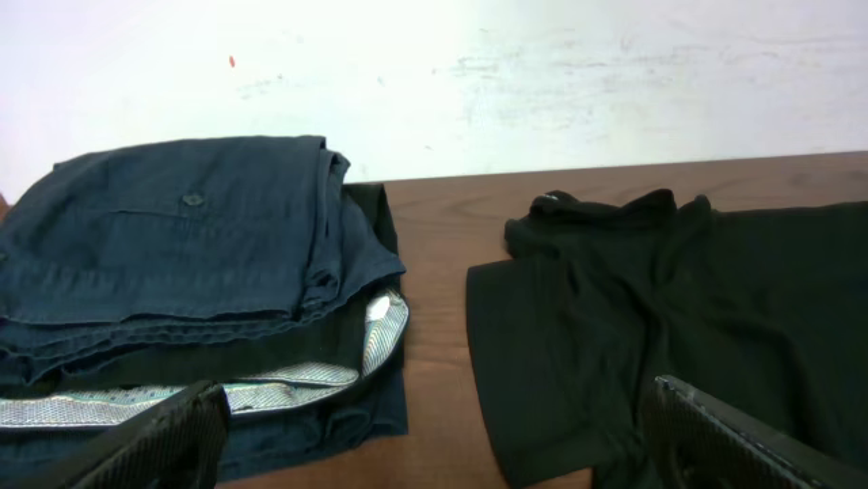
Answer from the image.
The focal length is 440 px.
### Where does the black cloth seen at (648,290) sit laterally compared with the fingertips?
18.0 centimeters right

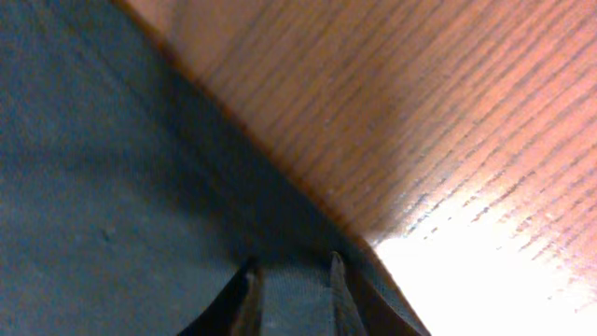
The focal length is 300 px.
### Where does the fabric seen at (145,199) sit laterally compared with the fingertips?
5.1 centimeters left

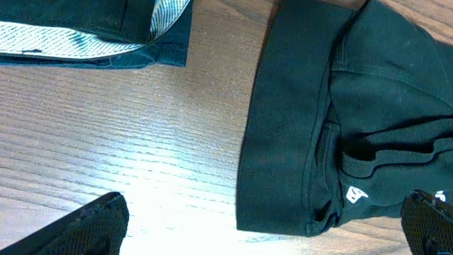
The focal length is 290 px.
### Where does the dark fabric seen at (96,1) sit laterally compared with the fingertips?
9.7 centimeters left

